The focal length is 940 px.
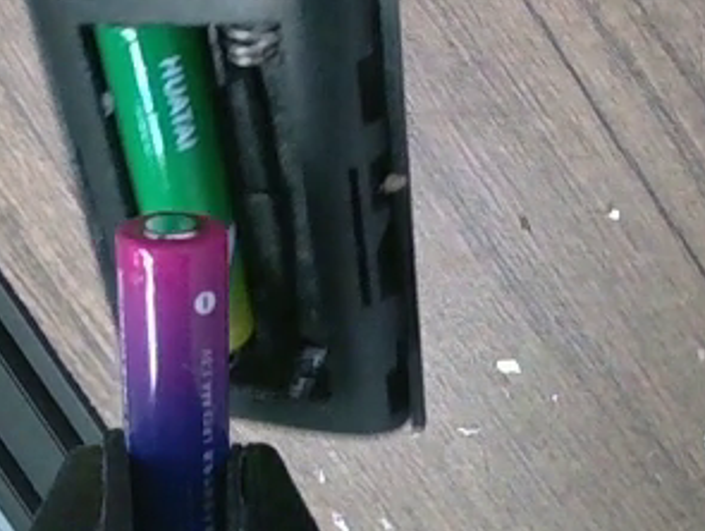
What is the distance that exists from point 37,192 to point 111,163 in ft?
0.628

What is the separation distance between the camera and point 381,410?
4.26 inches

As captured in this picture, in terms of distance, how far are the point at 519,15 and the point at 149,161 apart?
0.151m

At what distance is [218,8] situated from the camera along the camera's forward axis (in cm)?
8.0

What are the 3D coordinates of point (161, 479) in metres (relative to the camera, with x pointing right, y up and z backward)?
(-0.018, -0.020, -0.088)

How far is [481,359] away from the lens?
25.8cm

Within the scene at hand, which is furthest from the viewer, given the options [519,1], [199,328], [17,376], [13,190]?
[17,376]

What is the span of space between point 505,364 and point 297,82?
0.183m

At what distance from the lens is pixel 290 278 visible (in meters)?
0.103

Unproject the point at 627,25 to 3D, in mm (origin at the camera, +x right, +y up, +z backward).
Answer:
(62, 55, -219)

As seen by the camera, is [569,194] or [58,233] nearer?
[569,194]

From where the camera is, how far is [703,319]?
240 millimetres

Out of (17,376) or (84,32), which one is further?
(17,376)

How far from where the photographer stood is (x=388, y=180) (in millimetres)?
93

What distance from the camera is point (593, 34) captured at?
0.221 meters

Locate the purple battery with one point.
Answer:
(175, 391)

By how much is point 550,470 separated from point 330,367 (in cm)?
17.3

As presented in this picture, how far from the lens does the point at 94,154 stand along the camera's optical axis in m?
0.097
